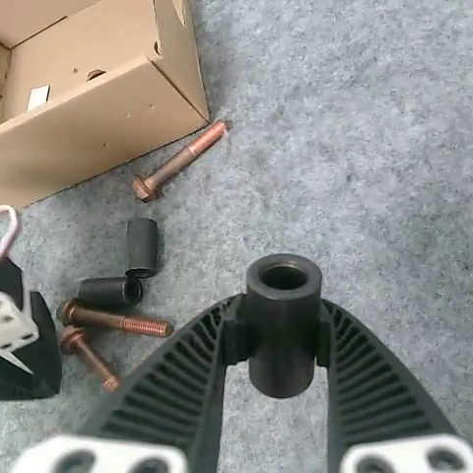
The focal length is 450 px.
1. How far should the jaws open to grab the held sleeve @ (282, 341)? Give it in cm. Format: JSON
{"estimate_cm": 2}
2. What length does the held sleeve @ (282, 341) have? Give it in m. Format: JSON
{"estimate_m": 0.04}
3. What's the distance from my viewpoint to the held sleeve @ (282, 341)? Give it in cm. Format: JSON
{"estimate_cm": 12}
